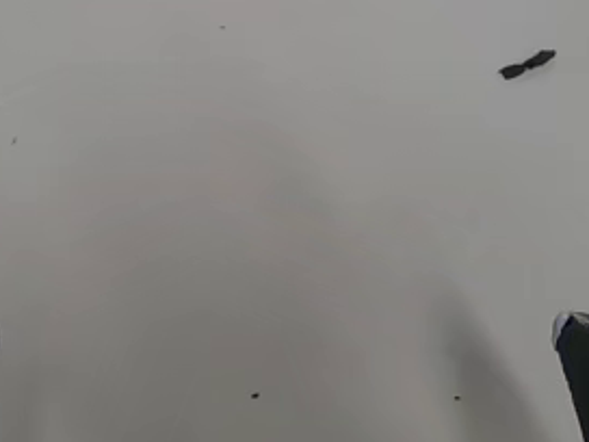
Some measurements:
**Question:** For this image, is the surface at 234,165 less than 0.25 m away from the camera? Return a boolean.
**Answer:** true

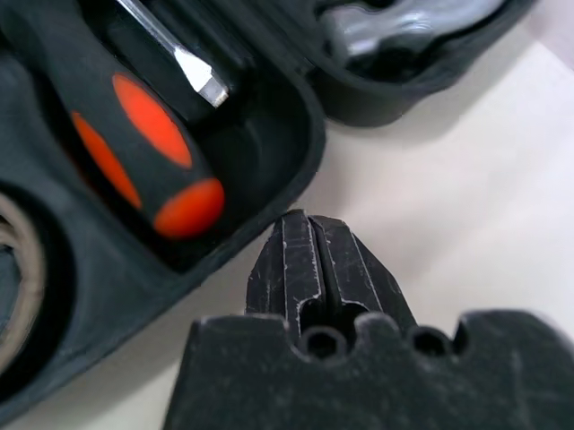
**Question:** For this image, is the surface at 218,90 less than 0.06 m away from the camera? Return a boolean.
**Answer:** false

